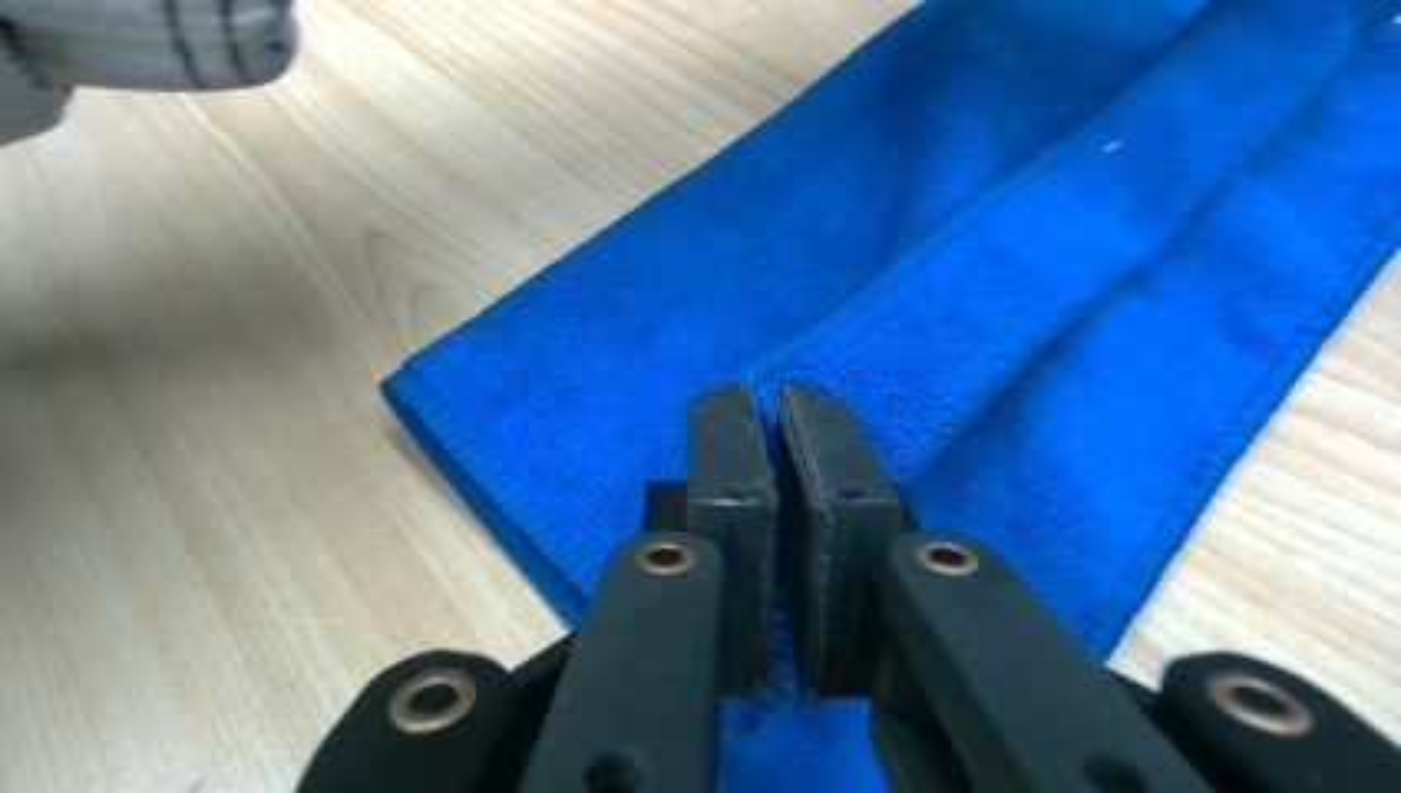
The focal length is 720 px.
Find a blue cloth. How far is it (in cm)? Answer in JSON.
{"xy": [1049, 236], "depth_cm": 16.9}
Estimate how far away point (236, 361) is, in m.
0.18
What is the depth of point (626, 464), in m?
0.15
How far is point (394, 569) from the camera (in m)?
0.15
